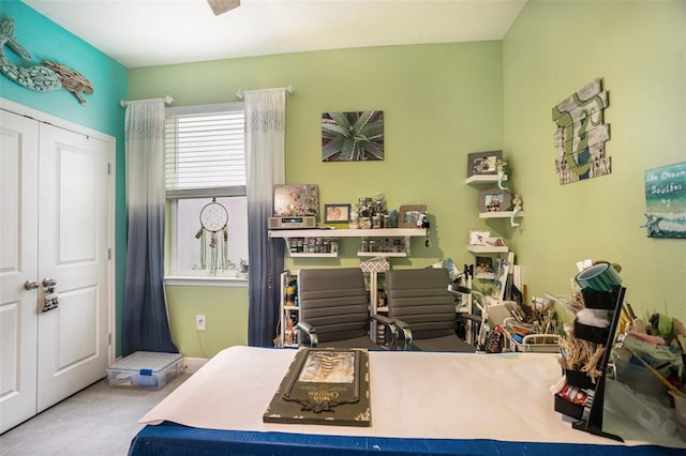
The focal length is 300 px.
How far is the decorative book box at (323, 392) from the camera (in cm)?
104.2
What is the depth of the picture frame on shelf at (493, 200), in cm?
241.0
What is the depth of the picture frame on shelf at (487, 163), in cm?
247.3
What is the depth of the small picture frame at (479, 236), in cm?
253.1
